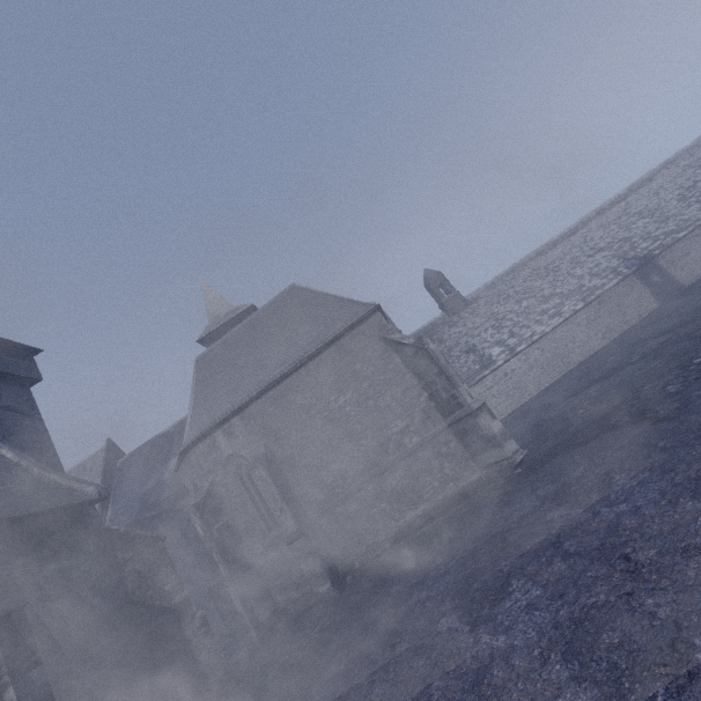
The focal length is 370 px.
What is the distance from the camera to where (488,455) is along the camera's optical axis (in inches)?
497

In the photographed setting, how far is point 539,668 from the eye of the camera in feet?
15.8

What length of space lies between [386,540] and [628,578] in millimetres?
9248

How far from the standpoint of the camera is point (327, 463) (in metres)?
14.3

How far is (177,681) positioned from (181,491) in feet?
35.6

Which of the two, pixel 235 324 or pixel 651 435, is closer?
pixel 651 435

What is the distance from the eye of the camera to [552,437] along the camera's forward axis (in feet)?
44.2

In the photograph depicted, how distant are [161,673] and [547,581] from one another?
1070cm

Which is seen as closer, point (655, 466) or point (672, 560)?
point (672, 560)

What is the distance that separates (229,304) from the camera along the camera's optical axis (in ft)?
85.7

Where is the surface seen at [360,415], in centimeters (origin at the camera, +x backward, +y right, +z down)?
(-1431, 36, 253)

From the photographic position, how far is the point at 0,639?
21.8ft

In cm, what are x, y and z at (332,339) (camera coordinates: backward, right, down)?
(-1472, -73, -43)

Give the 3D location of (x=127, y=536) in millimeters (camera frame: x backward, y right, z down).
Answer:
(-11350, -6891, 5740)

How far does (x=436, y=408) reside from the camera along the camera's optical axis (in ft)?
45.1

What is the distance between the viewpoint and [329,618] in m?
11.2

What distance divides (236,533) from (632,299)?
28105 millimetres

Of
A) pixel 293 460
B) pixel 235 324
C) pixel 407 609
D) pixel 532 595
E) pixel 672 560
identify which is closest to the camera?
pixel 672 560

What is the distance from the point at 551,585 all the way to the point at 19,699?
9.32 meters

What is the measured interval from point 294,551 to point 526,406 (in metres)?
16.2

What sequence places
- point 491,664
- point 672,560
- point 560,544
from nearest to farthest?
point 672,560 → point 491,664 → point 560,544

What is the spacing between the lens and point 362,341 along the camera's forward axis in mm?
14663

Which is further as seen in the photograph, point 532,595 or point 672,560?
point 532,595
